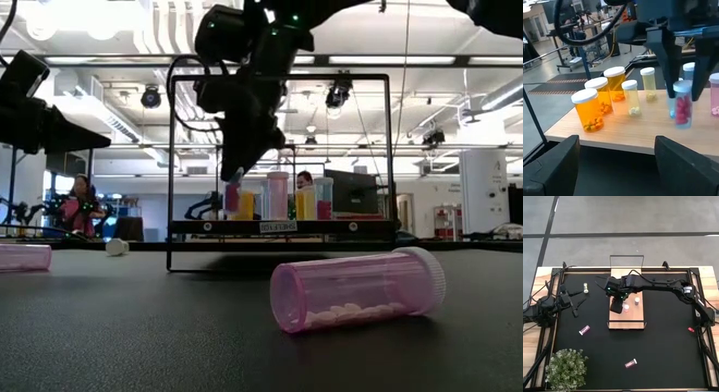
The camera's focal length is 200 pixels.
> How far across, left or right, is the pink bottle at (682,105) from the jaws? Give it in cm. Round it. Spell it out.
right ten centimetres
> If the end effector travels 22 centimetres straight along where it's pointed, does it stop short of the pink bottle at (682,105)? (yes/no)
no
